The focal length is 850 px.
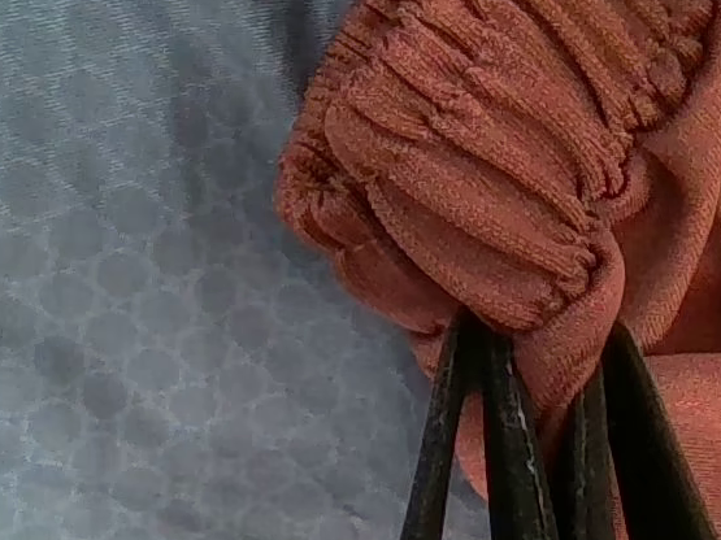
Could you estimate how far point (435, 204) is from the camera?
0.107 m

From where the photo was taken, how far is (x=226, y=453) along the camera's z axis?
0.418ft

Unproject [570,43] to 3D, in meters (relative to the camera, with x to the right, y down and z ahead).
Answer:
(0.027, -0.029, 0.110)

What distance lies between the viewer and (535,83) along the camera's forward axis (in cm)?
10.9

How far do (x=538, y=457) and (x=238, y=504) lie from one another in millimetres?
54

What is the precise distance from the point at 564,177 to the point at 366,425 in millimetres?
53

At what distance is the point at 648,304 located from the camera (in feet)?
0.397

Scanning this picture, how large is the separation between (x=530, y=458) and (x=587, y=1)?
0.196 ft

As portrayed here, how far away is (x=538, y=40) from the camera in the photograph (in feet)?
0.363

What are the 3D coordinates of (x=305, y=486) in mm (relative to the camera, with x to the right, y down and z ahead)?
(-8, 34, 132)

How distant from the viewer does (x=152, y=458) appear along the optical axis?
12.5 centimetres

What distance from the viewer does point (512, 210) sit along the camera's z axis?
108mm

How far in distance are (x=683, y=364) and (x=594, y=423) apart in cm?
4.5

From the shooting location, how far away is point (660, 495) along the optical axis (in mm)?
90

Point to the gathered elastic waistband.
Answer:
[486, 168]
